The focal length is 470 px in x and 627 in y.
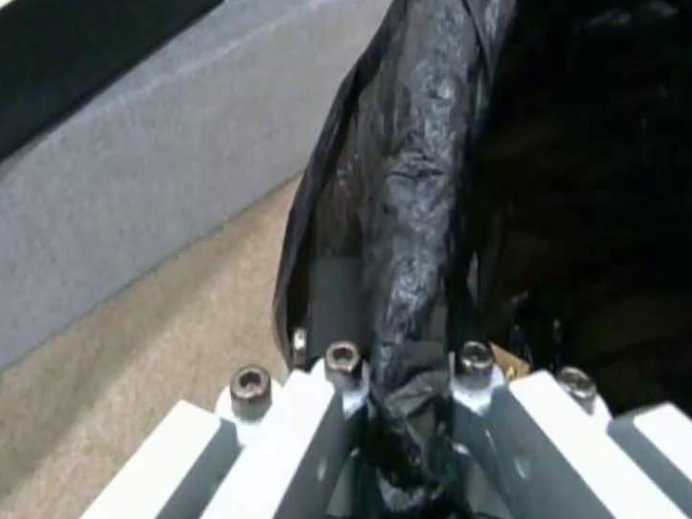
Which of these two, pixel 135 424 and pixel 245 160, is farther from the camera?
pixel 245 160

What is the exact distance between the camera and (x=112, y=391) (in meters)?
0.444

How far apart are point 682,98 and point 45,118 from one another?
37.2 centimetres

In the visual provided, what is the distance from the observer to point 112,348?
0.461m

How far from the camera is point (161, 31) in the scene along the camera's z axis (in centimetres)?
36.0

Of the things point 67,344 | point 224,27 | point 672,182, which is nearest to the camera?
point 672,182

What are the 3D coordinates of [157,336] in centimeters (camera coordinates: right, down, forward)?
(-19.3, 5.9, 47.1)

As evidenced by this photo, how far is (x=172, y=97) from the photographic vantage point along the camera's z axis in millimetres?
393

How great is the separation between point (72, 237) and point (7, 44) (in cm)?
16.7

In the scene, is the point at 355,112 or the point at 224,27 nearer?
the point at 355,112

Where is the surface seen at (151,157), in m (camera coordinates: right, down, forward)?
(-0.176, -0.069, 0.413)

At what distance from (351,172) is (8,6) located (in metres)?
0.222

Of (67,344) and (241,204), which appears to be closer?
(67,344)

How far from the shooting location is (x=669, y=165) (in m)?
0.202

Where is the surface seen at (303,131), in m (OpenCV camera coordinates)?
(-0.050, -0.112, 0.539)

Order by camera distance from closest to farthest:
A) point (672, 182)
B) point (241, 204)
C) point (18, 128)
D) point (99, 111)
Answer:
1. point (672, 182)
2. point (18, 128)
3. point (99, 111)
4. point (241, 204)

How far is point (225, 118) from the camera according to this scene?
44.7cm

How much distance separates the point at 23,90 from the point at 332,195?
10.61 inches

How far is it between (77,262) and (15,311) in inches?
2.32

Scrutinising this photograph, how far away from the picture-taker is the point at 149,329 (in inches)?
18.68

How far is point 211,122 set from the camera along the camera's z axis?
0.439 metres

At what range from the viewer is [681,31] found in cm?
17.4

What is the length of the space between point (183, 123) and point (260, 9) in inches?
4.14
